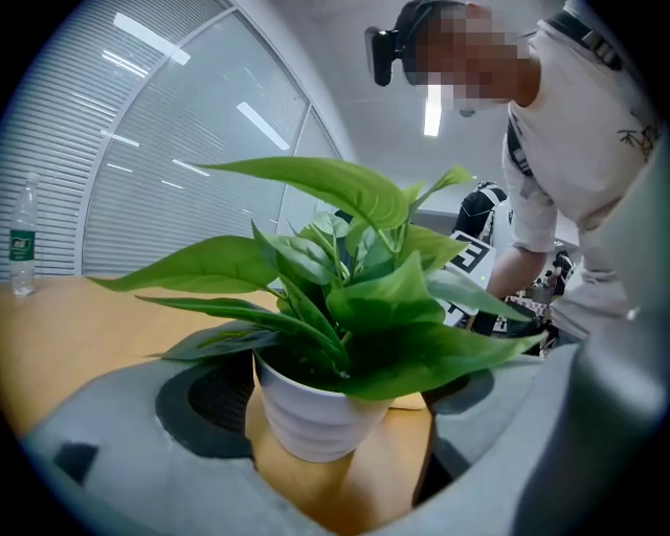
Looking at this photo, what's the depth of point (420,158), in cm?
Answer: 234.1
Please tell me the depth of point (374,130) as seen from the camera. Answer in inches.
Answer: 91.2
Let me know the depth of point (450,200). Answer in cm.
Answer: 241.5
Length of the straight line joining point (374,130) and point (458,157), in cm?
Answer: 153.3
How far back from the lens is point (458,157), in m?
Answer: 1.944
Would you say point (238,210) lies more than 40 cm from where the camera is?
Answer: yep
